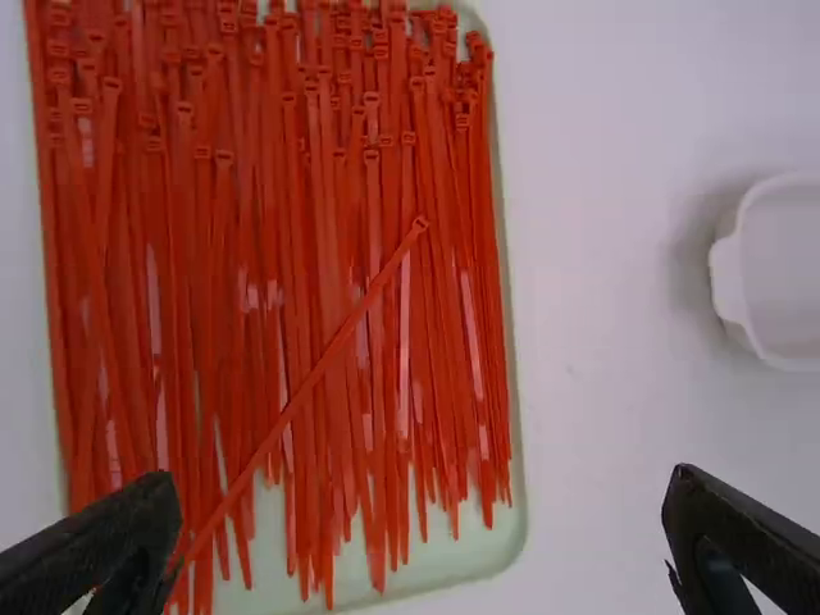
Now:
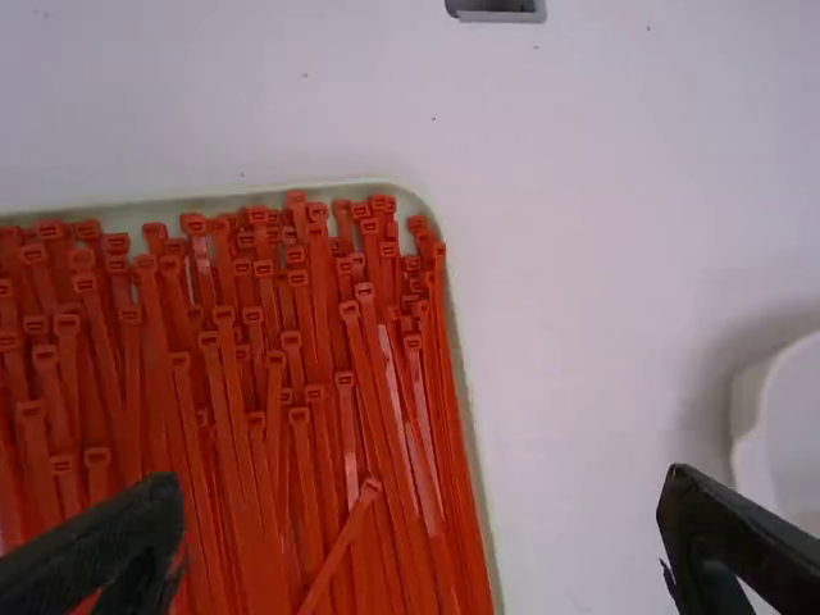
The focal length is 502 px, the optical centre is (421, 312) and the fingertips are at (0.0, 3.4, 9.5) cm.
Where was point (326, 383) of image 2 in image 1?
[394, 138]
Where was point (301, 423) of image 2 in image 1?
[373, 163]
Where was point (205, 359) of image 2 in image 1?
[307, 101]
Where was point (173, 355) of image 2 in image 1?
[284, 94]
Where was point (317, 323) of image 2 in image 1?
[391, 91]
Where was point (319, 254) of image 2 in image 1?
[398, 38]
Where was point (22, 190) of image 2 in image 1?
out of view
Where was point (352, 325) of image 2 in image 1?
[418, 97]
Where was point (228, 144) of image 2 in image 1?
out of view
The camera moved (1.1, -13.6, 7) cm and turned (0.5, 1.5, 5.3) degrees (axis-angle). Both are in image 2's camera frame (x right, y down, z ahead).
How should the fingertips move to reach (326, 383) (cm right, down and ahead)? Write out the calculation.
Match in image 1: (394, 138)
Lens distortion: small
With the camera's turn undone = (394, 138) rotated by (-0.5, -1.5, -5.3) degrees = (365, 146)
Shift in y = 146 - 383 = -237 px
Pixels from centre = 146 - 312 = -166 px
Depth = (focal length × move down - pixels from centre × move ahead) / shift = (502 × (-13.6) - (-166) × 7) / (-237) = (-6827.2 - (-1162)) / (-237) = -5665.2 / (-237) = 23.9 cm
Right of the camera = (x - centre x) × depth / focal length = (326 - 421) × 23.9 / 502 = -4.5 cm
Down from the camera = (y - centre y) × depth / focal length = (383 - 312) × 23.9 / 502 = 3.4 cm
From the fingertips = (right, down, depth) - fingertips = (-4.5, 3.4, 23.9) - (0.0, 3.4, 9.5) = (-4.5, 0.0, 14.4) cm
Is that point where the fingertips would close? no
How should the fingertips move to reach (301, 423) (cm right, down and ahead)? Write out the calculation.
Match in image 1: (373, 163)
Lens distortion: small
With the camera's turn undone = (373, 163) rotated by (-0.5, -1.5, -5.3) degrees = (346, 173)
Shift in y = 173 - 423 = -250 px
Pixels from centre = 173 - 312 = -139 px
Depth = (focal length × move down - pixels from centre × move ahead) / shift = (502 × (-13.6) - (-139) × 7) / (-250) = (-6827.2 - (-973)) / (-250) = -5854.2 / (-250) = 23.4 cm
Right of the camera = (x - centre x) × depth / focal length = (301 - 421) × 23.4 / 502 = -5.6 cm
Down from the camera = (y - centre y) × depth / focal length = (423 - 312) × 23.4 / 502 = 5.2 cm
From the fingertips = (right, down, depth) - fingertips = (-5.6, 5.2, 23.4) - (0.0, 3.4, 9.5) = (-5.6, 1.8, 13.9) cm
Is that point where the fingertips would close? no
